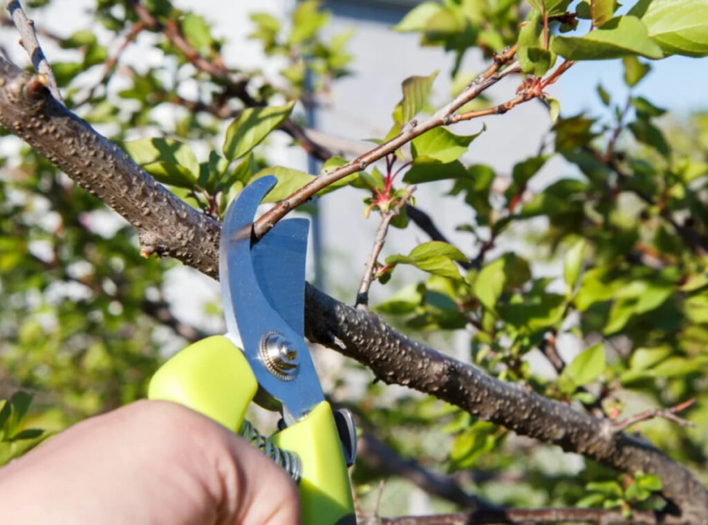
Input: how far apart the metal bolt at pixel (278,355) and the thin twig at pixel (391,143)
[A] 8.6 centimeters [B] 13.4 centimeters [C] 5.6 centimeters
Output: A
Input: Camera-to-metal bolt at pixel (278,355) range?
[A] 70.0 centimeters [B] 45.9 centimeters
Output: B
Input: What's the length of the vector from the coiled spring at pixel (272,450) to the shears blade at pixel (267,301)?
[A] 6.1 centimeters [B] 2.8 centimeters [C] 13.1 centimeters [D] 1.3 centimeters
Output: A
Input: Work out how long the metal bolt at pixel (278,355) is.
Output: 1.9 centimeters.
